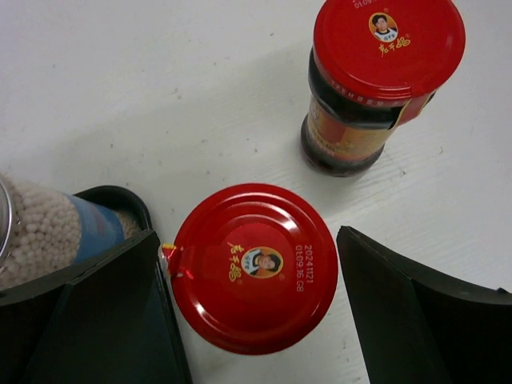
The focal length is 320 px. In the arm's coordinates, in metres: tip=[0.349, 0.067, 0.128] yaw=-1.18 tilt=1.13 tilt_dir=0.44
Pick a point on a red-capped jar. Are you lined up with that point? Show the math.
Red-capped jar: at (254, 266)
Going straight down, the gripper lands at: (246, 235)
Gap right in the picture: about 0.007 m
Gap up in the picture: about -0.015 m
Picture right, in the arm's axes = (cos(yaw), sin(yaw)) = (cos(-1.18), sin(-1.18)) = (0.381, -0.925)
Picture up, in the arm's axes = (-sin(yaw), cos(yaw)) = (0.925, 0.381)
Move = gap right * picture right + gap up * picture up = 0.007 * (0.381, -0.925) + (-0.015) * (0.925, 0.381) = (-0.011, -0.012) m
Target = tip + move = (0.349, 0.067) + (-0.011, -0.012) = (0.338, 0.055) m
Distance to move = sqrt((-0.011)^2 + (-0.012)^2) = 0.016 m
Lined up (within 0.02 m)? 0.016 < 0.02, so yes
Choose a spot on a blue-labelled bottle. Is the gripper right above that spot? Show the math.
Blue-labelled bottle: at (56, 228)
Going straight down, the gripper lands at: (246, 235)
Gap right in the picture: about -0.096 m
Gap up in the picture: about 0.006 m
Picture right, in the arm's axes = (cos(yaw), sin(yaw)) = (cos(-1.18), sin(-1.18)) = (0.381, -0.925)
Picture up, in the arm's axes = (-sin(yaw), cos(yaw)) = (0.925, 0.381)
Move = gap right * picture right + gap up * picture up = -0.096 * (0.381, -0.925) + 0.006 * (0.925, 0.381) = (-0.031, 0.091) m
Target = tip + move = (0.349, 0.067) + (-0.031, 0.091) = (0.318, 0.158) m
Distance to move = sqrt((-0.031)^2 + 0.091^2) = 0.096 m
Lined up (within 0.02 m)? 0.096 >= 0.02, so no
